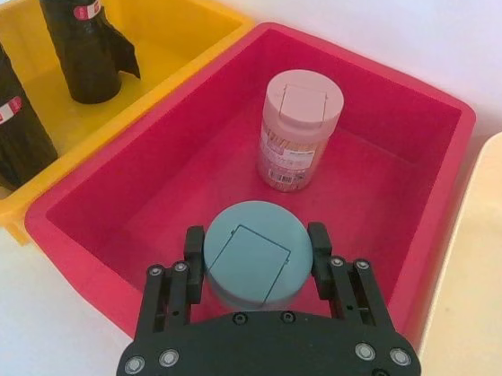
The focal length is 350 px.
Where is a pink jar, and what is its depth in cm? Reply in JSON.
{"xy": [299, 134], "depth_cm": 21.8}
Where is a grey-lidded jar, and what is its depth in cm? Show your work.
Location: (250, 255)
Endpoints: (204, 257), (312, 251)
Apparent size = √((312 − 204)² + (257 − 251)²) = 108 px
Actual size ≈ 4.7 cm
Distance = focal length × actual size / apparent size = 350 × 4.7 / 108 = 15.2 cm
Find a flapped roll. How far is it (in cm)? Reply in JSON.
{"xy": [79, 35], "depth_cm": 26.5}
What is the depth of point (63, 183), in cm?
18.7
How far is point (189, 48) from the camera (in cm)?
36.1
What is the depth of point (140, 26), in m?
0.379
